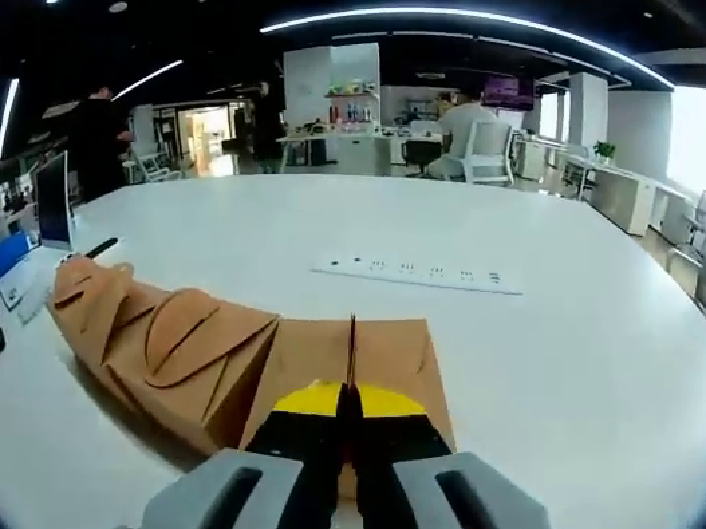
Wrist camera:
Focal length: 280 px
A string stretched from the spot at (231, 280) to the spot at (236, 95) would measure 5.56 meters.
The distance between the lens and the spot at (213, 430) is 0.11 meters.
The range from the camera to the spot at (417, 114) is 4.67 meters.
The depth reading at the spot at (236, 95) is 4.37 meters.
